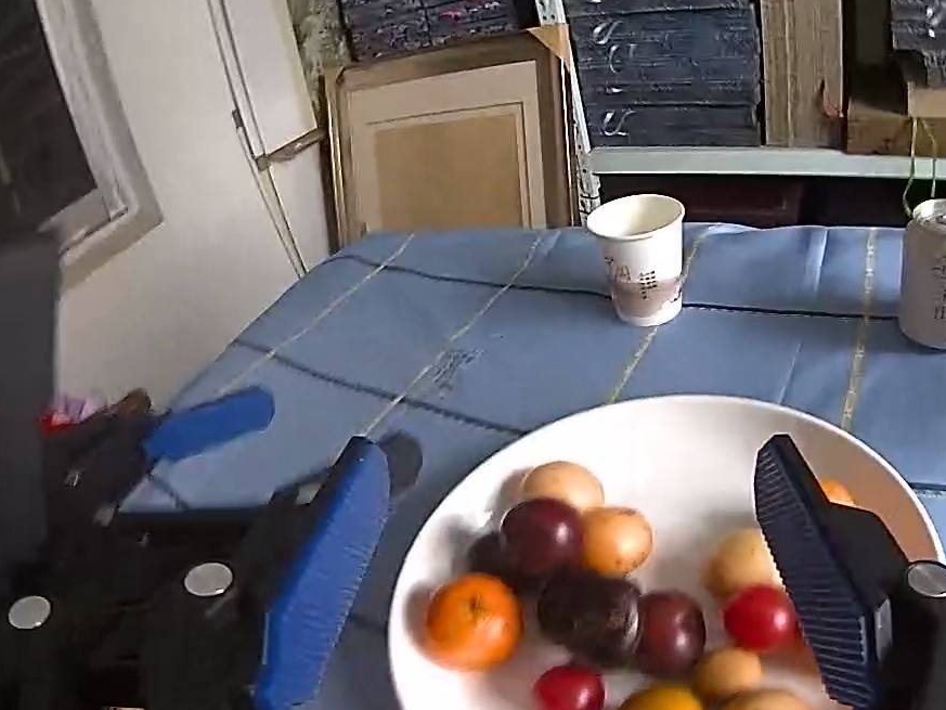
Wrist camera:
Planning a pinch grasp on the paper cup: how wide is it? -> 60 mm.
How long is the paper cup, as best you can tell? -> 100 mm.
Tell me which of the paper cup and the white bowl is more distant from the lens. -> The paper cup.
